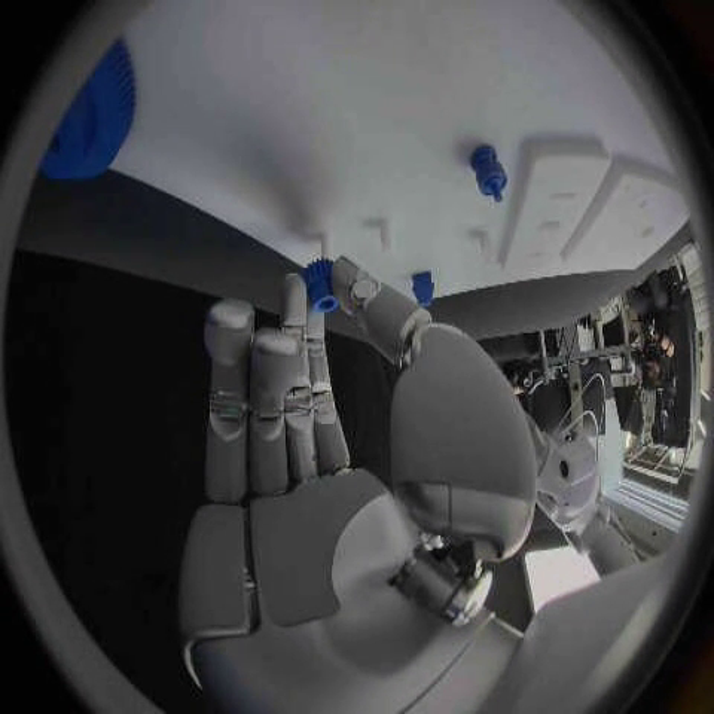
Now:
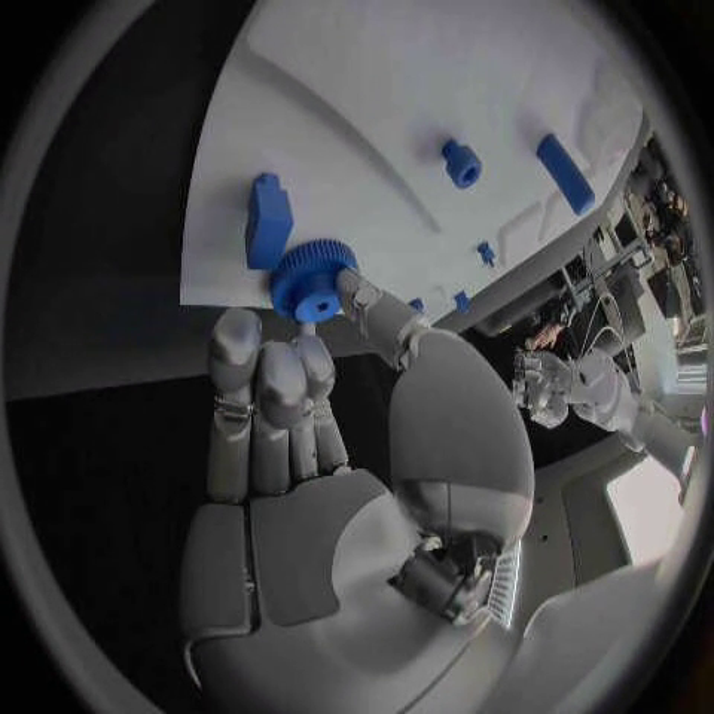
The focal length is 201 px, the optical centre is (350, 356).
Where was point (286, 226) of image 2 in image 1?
moved
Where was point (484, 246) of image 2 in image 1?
[486, 153]
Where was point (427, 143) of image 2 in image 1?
moved
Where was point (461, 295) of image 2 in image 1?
[425, 276]
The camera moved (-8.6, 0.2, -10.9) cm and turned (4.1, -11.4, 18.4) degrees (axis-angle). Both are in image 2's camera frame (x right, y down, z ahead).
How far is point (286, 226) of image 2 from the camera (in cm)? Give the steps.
In image 1: it moved, so can't triangulate
Depth by eye ≈ 6.0 cm
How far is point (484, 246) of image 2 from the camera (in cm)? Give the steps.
In image 1: (486, 153)
Lens distortion: too large to triangulate
Depth by eye ≈ 16.4 cm
